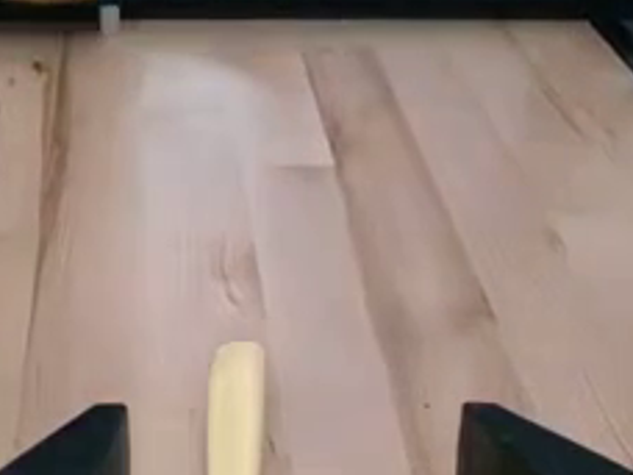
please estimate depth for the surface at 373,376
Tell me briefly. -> Approximately 33.1 centimeters.
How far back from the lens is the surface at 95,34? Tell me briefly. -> It's about 52.3 centimeters away.
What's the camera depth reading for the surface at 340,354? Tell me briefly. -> Approximately 33.7 centimeters.
